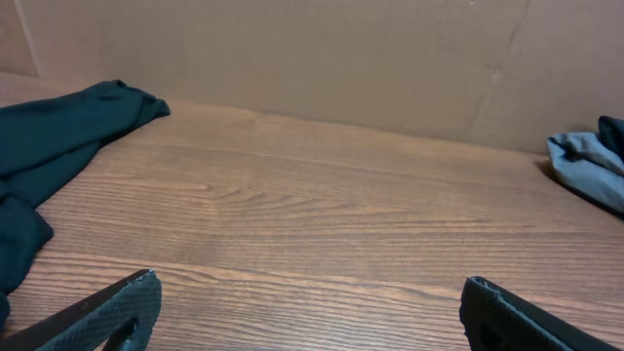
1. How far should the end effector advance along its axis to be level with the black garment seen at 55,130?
The fingertips would draw even with the black garment seen at 55,130 after a forward move of 29 cm.
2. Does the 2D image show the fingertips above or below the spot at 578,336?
The fingertips appear above the spot at 578,336 in the 2D image.
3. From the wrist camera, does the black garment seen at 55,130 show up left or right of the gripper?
To bring the tool in line with the black garment seen at 55,130, nudge it left.
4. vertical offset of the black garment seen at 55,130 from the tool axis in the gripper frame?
The TCP, moving up or down in the gripper's frame to center on the black garment seen at 55,130, needs to go 4 cm down.
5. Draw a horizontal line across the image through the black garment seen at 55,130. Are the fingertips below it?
Yes.
